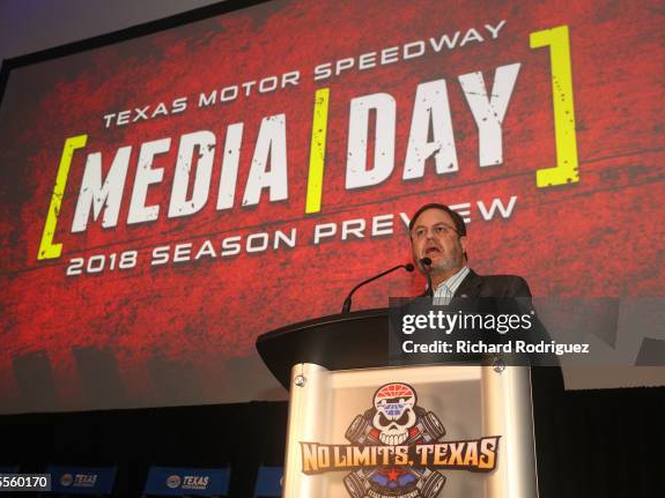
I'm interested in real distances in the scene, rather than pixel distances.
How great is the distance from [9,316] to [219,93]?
1.32m

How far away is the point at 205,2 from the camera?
3.69 metres

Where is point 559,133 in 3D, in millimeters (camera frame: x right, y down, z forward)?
(764, -390, 2407)

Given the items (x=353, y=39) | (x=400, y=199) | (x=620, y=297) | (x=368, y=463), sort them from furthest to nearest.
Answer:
(x=353, y=39)
(x=400, y=199)
(x=620, y=297)
(x=368, y=463)

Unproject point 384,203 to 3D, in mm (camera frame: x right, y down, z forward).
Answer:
(186, -162, 2553)

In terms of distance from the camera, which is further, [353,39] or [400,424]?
[353,39]

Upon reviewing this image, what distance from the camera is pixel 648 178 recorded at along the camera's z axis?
7.27 ft

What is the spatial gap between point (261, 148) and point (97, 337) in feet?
3.27

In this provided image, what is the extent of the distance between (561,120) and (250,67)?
145 cm

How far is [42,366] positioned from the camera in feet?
9.12

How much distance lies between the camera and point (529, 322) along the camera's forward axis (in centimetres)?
122

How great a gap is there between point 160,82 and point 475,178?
1.74 metres

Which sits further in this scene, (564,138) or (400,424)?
(564,138)

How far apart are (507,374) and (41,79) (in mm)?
3531

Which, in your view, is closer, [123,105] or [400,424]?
[400,424]

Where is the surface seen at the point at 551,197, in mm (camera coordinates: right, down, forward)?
(704, -168, 2301)

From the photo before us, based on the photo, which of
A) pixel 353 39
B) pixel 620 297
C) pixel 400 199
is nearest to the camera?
pixel 620 297

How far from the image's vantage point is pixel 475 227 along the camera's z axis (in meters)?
2.36

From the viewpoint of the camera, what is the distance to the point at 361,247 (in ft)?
8.21

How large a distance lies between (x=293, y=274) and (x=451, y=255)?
0.81 metres

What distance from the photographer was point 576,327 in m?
2.09

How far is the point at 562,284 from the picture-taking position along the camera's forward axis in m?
2.17

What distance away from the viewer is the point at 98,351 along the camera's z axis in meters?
2.71
